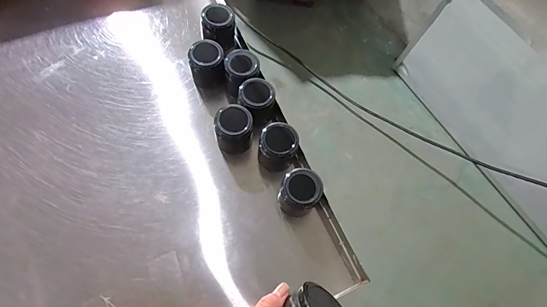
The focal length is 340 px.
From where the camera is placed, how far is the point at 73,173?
1.930ft

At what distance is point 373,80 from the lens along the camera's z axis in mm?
1560

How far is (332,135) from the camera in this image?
4.659 ft

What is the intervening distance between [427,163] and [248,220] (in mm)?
1047

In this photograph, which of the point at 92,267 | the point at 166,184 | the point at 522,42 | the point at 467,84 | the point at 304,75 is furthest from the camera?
the point at 304,75

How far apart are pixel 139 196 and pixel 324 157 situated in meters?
0.943

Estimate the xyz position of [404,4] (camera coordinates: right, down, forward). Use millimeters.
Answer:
(564, -644, 1442)

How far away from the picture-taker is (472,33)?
1.214 meters

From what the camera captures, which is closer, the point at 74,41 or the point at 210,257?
the point at 210,257

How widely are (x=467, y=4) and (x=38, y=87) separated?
51.56 inches

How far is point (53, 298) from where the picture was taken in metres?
0.495

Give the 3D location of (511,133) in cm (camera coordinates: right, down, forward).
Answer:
(87.6, -7.5, 123.4)

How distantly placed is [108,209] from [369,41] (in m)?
1.368

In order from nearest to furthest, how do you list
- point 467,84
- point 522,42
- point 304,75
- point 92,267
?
point 92,267
point 522,42
point 467,84
point 304,75

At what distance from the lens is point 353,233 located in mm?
1325

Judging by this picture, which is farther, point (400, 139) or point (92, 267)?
point (400, 139)

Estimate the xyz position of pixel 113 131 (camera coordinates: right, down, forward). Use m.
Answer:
(-0.293, -0.041, 0.616)

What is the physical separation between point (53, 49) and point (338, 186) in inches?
42.01

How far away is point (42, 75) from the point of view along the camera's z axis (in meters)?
0.636

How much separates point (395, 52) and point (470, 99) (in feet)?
1.320

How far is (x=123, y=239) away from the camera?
547 millimetres

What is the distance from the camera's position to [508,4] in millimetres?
1079

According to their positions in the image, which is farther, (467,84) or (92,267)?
(467,84)
